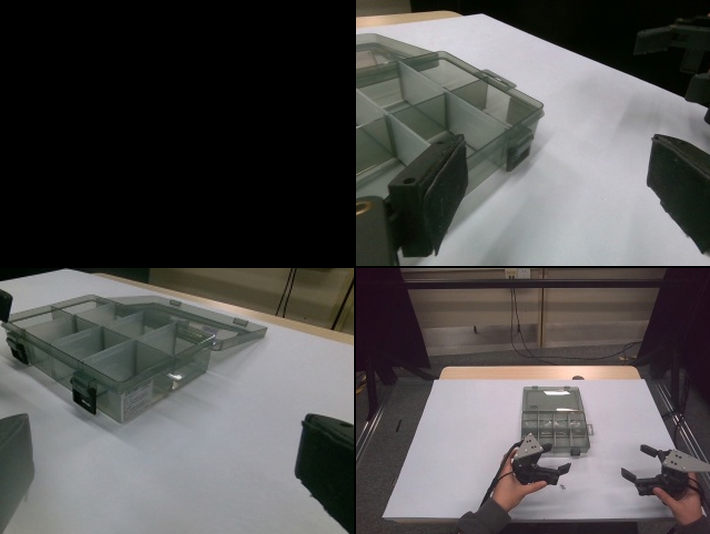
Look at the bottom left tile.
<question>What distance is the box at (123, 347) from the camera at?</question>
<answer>25.3 cm</answer>
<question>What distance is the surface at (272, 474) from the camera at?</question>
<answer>20.2 cm</answer>
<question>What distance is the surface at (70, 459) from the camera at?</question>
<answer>19.1 cm</answer>
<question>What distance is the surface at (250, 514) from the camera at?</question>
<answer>17.4 cm</answer>
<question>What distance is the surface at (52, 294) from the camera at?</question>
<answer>49.5 cm</answer>
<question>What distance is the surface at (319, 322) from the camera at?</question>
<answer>146.7 cm</answer>
